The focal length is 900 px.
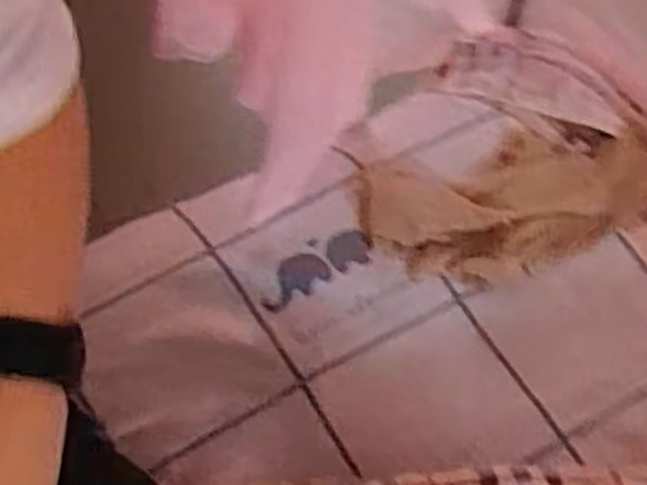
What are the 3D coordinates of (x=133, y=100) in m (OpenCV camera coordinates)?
(-0.238, -0.178, 1.134)

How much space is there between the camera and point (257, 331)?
74.6 cm

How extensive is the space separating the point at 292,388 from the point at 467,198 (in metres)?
0.22

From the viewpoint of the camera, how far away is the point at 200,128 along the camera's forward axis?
1101 millimetres

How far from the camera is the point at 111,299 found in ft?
2.48

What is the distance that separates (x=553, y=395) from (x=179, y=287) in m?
0.32

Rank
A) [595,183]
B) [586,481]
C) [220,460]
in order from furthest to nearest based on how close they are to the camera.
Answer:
[595,183], [220,460], [586,481]

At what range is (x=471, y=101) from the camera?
2.742ft

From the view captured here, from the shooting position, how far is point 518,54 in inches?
33.76

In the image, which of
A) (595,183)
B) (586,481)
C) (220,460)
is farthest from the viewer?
(595,183)

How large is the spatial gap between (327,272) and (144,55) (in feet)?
1.61

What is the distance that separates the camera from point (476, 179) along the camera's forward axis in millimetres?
794

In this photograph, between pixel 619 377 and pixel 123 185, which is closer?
pixel 619 377

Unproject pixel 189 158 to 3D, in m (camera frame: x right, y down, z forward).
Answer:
(-0.165, -0.103, 1.115)

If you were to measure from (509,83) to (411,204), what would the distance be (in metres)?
0.17

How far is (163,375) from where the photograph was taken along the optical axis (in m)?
0.74

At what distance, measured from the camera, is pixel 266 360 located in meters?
0.74

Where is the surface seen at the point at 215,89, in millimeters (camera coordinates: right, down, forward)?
(-130, -183, 1082)

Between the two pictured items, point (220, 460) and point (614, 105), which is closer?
point (220, 460)

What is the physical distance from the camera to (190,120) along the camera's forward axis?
43.39 inches

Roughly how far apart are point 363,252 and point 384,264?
2.2 centimetres

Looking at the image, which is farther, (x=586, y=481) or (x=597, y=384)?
(x=597, y=384)

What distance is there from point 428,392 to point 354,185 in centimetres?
19.5
